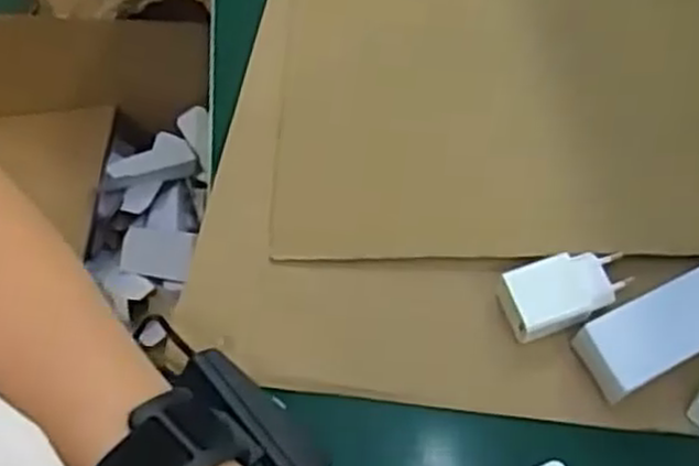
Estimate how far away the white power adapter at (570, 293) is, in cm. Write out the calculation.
Opposite edges: (499, 299), (621, 256)
True size: about 7.8 cm
Size in pixels = sqrt((621 - 499)^2 + (299 - 256)^2) = 129 px
Focal length: about 800 px
Distance = focal length * true size / size in pixels = 800 * 7.8 / 129 = 48.4 cm
